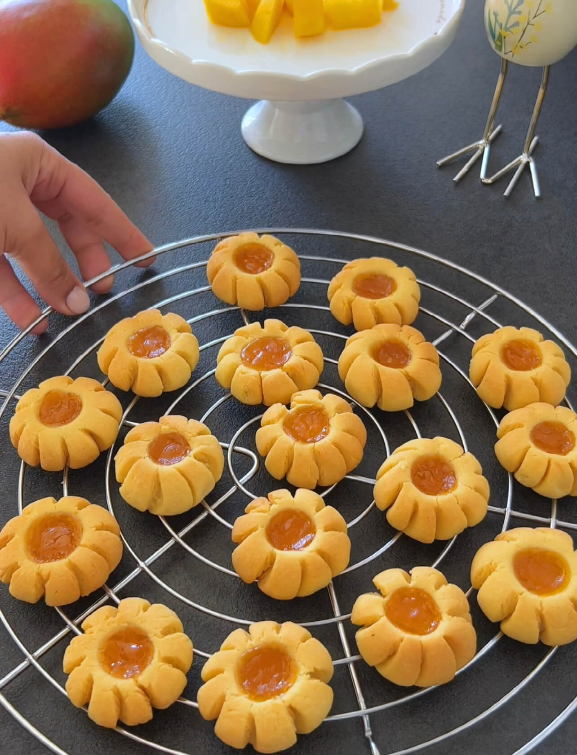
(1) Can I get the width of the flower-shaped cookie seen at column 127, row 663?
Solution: 4 centimetres
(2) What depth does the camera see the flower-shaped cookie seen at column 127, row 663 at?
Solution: 43 centimetres
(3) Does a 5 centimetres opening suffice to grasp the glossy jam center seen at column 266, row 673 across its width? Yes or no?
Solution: yes
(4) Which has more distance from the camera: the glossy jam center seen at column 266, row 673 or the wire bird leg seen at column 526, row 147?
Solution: the wire bird leg
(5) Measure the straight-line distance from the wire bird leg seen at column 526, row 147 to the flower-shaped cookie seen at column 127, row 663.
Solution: 35 centimetres
